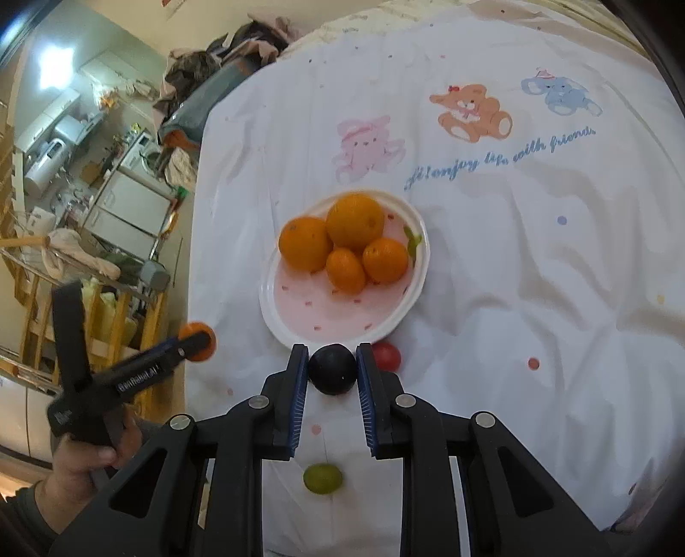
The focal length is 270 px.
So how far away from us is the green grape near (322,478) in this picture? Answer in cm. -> 17.7
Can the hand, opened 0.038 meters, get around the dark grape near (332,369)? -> yes
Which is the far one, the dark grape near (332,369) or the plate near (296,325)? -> plate
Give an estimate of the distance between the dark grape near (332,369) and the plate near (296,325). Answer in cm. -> 17.5
